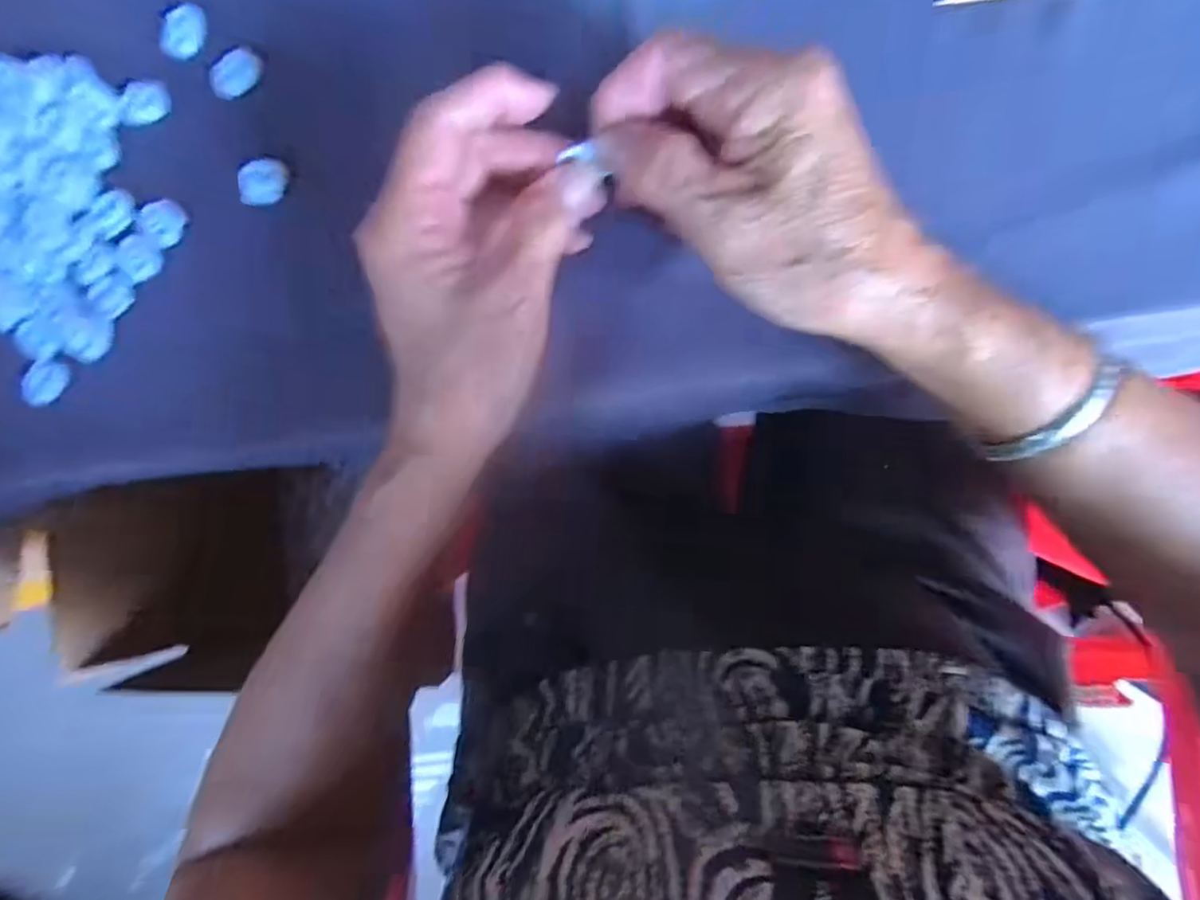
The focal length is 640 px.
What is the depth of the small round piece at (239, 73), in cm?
31.0
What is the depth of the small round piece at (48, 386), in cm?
32.9
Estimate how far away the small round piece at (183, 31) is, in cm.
31.4
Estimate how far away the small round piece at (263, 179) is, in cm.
31.1
